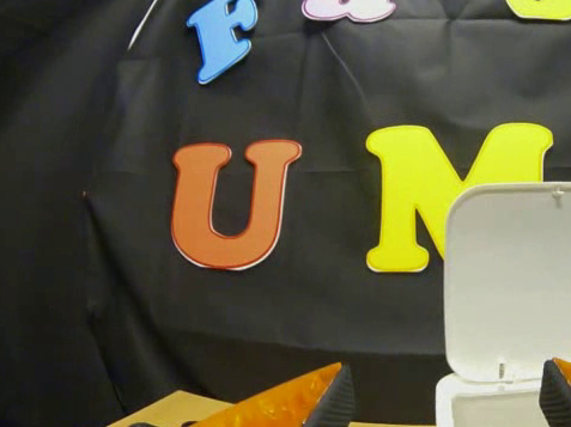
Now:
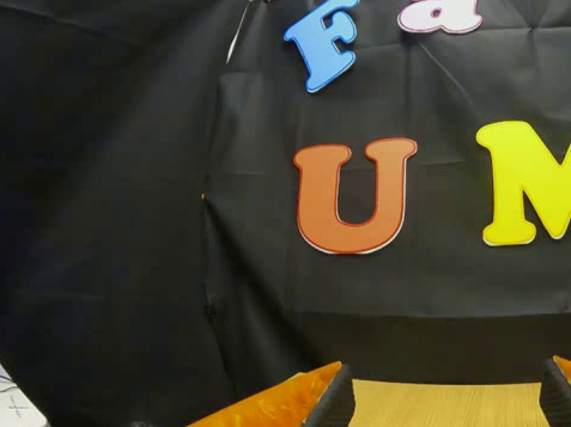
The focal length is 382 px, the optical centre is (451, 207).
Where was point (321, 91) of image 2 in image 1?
[211, 83]
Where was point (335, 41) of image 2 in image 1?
[235, 28]
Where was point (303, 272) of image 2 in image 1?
[175, 285]
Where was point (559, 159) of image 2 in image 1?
[462, 173]
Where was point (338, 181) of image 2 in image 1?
[215, 185]
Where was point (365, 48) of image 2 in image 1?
[264, 37]
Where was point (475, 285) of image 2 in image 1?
[356, 315]
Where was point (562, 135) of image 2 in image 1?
[468, 145]
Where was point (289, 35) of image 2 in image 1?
[191, 20]
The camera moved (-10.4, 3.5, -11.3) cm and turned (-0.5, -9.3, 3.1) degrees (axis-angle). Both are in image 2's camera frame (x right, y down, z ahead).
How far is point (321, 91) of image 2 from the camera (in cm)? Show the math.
In image 1: (211, 83)
Lens distortion: too large to triangulate
Depth by eye ≈ 86.5 cm
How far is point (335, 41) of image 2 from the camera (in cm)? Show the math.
In image 1: (235, 28)
Lens distortion: too large to triangulate
Depth by eye ≈ 87.0 cm
